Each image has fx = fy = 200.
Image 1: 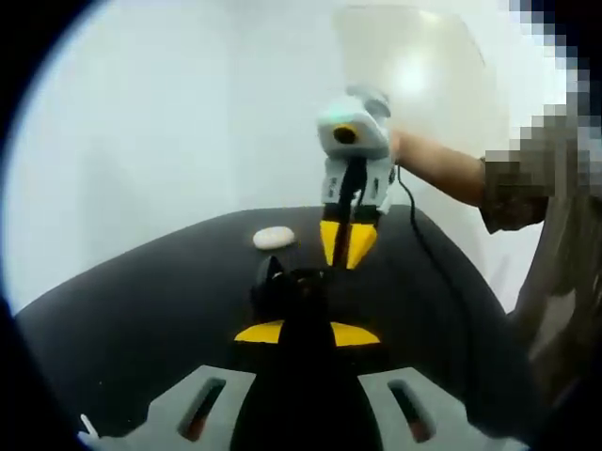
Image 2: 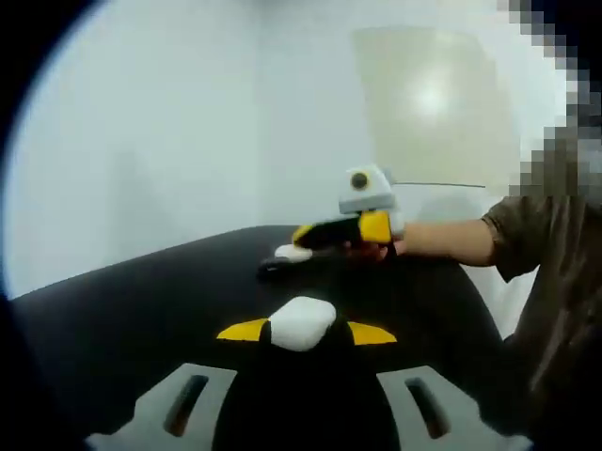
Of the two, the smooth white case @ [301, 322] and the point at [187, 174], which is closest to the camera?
smooth white case @ [301, 322]

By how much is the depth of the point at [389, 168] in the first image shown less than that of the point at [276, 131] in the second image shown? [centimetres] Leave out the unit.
57.4

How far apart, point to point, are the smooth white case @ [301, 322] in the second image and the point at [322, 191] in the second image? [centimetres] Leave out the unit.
67.2

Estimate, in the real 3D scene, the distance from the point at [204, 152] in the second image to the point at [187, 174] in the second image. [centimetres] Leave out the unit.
10.5

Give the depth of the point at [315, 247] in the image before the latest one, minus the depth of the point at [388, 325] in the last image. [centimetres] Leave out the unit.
14.1

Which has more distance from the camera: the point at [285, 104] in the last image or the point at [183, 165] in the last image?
point at [285, 104] in the last image

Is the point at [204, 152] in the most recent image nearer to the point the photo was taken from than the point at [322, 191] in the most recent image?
Yep.

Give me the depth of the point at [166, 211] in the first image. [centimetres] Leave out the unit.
50.3

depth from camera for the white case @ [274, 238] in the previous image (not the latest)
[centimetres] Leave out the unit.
29.1

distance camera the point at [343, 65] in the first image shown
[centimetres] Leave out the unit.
49.7

